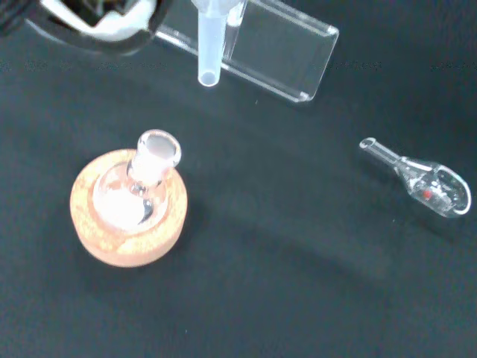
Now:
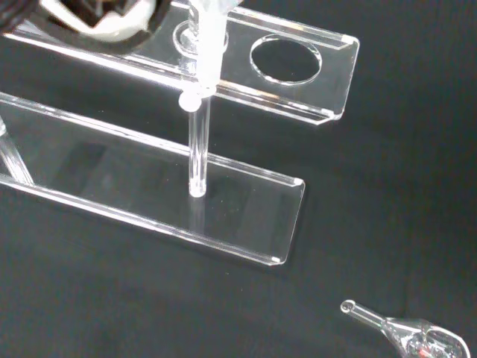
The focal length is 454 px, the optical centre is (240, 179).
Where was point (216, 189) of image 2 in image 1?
[252, 23]
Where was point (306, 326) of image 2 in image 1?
[326, 155]
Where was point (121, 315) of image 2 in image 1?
[154, 117]
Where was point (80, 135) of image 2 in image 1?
out of view
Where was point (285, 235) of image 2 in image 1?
[315, 76]
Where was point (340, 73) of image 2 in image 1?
out of view
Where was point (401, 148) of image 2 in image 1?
[432, 19]
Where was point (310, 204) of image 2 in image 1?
[341, 54]
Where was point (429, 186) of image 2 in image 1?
[454, 58]
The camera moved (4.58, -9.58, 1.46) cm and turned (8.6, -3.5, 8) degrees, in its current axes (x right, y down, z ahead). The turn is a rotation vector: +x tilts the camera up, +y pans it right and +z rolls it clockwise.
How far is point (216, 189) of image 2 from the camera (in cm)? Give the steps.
Match in image 1: (252, 23)
Lens distortion: small
Corrected for the turn = (252, 23) rotated by (-8.6, 3.5, -8) degrees = (262, 94)
Parallax in y = 94 − 189 = -95 px
Pixels from centre = 94 − 179 = -85 px
Depth = (focal length × move down − pixels from centre × move ahead) ÷ parallax = (454 × (-9.58) − (-85) × 1.46) ÷ (-95) = (-4349.32 − (-124.1)) ÷ (-95) = -4225.22 ÷ (-95) = 44.5 cm
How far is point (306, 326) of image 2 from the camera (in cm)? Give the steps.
Match in image 1: (326, 155)
Lens distortion: small
Corrected for the turn = (326, 155) rotated by (-8.6, 3.5, -8) degrees = (356, 209)
Parallax in y = 209 − 326 = -117 px
Pixels from centre = 209 − 179 = 30 px
Depth = (focal length × move down − pixels from centre × move ahead) ÷ parallax = (454 × (-9.58) − 30 × 1.46) ÷ (-117) = (-4349.32 − 43.8) ÷ (-117) = -4393.12 ÷ (-117) = 37.5 cm
